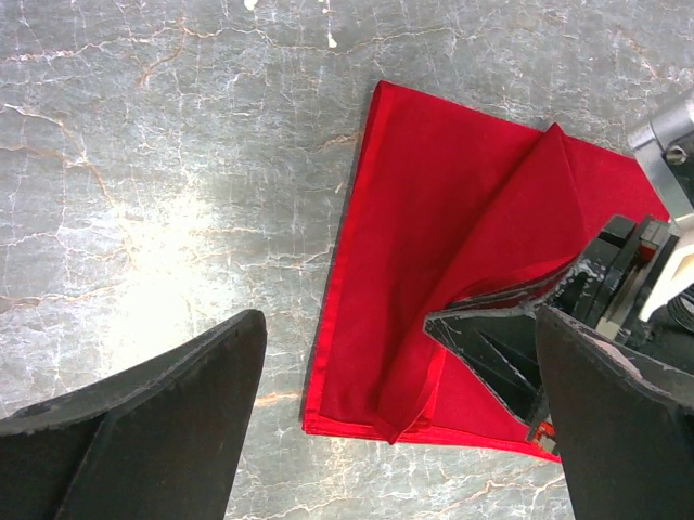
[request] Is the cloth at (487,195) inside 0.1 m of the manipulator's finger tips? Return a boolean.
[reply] false
